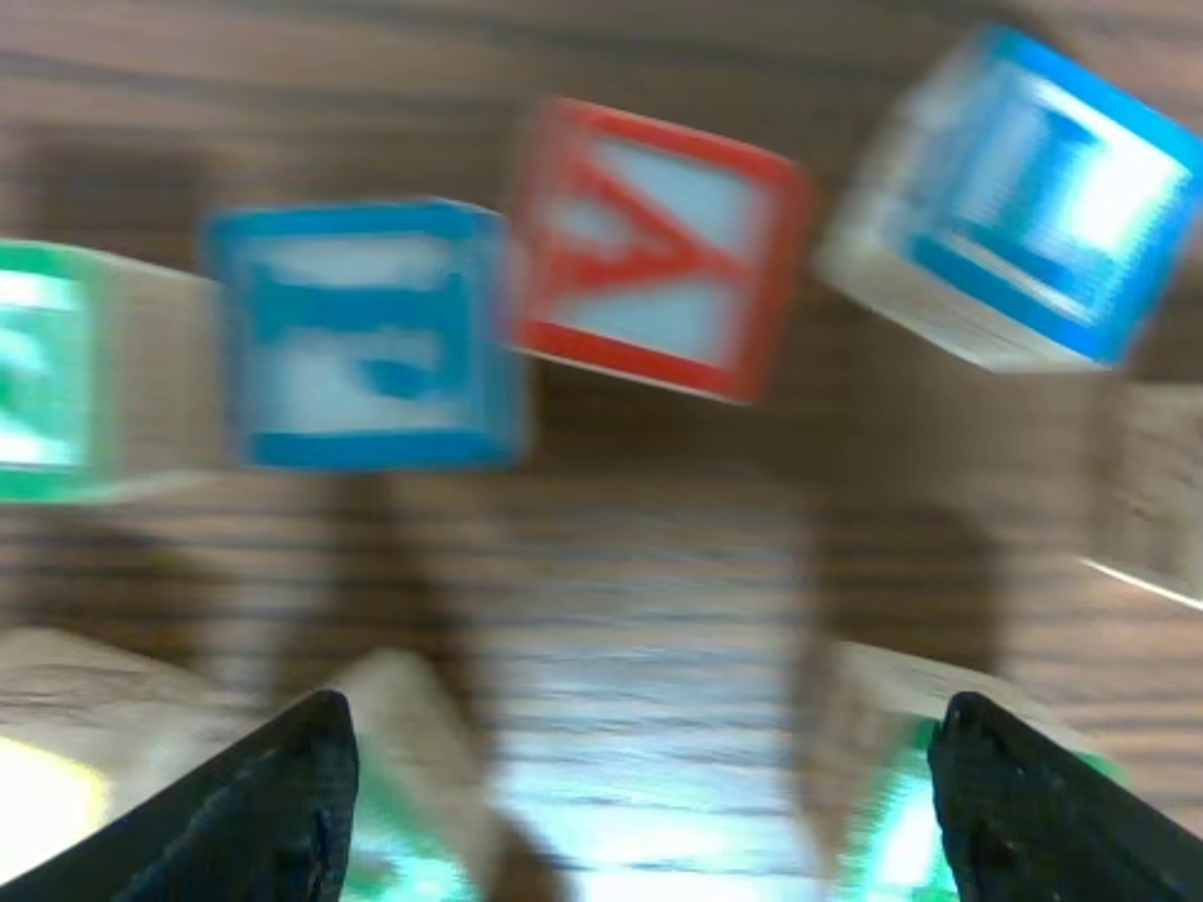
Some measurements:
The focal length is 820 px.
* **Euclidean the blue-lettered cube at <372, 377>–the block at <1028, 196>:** 3 inches
